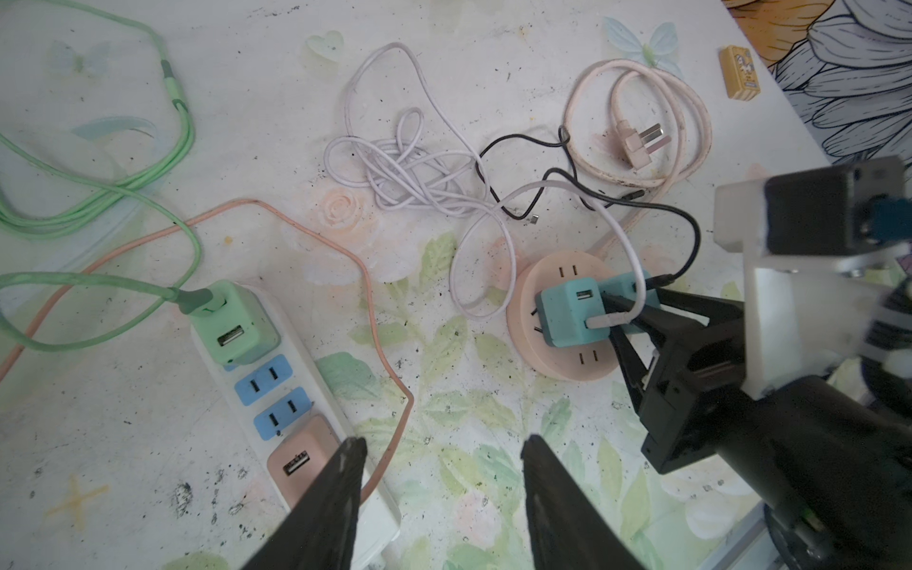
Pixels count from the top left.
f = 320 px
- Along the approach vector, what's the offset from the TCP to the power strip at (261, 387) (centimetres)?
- 9.6 cm
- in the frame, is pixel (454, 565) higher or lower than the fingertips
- lower
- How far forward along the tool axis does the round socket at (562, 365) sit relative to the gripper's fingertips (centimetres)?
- 13.2 cm
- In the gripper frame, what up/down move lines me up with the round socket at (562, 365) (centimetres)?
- down by 8.4 cm
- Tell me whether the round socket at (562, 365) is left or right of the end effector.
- right
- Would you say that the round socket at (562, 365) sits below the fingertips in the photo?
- no
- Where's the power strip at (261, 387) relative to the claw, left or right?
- left
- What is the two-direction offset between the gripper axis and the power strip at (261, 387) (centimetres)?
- left by 11.7 cm / down by 6.8 cm
